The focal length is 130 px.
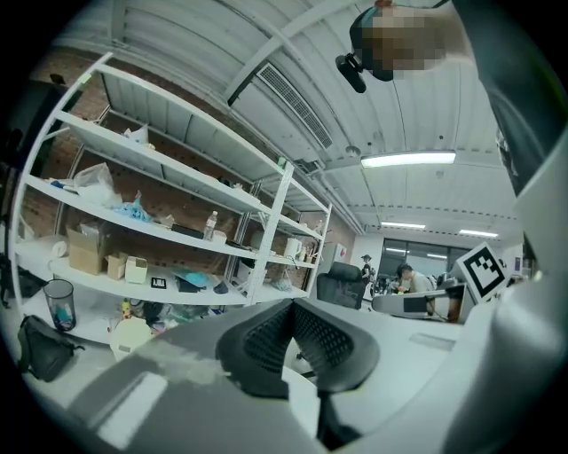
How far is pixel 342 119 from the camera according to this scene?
3.889 ft

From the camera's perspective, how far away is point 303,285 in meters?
2.58

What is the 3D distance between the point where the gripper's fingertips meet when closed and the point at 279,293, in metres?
1.49

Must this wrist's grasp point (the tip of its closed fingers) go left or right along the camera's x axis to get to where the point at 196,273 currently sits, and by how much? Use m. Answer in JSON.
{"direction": "left", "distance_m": 0.711}

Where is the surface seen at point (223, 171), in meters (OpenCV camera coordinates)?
(-0.726, -0.656, 1.379)

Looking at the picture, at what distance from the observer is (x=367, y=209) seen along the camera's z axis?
3101mm

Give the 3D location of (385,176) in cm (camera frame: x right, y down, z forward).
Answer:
(175.3, -92.3, 197.0)

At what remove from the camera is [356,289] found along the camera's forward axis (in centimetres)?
113.8

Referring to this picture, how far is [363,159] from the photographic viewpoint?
141.7 centimetres

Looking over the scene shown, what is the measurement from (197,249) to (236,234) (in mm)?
467

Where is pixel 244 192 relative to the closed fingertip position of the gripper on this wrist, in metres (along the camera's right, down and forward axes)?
(-0.331, -0.329, 0.871)

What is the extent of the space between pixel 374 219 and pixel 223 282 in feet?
14.09

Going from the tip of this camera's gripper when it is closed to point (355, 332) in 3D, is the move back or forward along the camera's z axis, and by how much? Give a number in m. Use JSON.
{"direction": "back", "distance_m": 0.055}

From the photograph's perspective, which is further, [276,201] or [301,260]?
[301,260]

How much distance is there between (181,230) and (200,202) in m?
0.67

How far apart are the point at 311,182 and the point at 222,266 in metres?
1.95

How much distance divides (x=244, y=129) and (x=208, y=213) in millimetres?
1200

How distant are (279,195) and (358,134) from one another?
4.649 ft

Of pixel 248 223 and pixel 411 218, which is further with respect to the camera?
pixel 411 218

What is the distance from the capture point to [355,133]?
4.727 ft

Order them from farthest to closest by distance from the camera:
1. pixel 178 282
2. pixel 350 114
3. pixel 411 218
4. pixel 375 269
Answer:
pixel 375 269 → pixel 411 218 → pixel 350 114 → pixel 178 282

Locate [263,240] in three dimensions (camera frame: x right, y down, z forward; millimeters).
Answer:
(-204, 105, 1146)

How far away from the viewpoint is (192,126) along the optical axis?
78.7cm

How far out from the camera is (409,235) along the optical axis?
3559mm

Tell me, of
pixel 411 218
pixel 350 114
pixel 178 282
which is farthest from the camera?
pixel 411 218

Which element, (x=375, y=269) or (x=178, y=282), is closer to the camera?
(x=178, y=282)

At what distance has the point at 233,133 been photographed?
32.86 inches
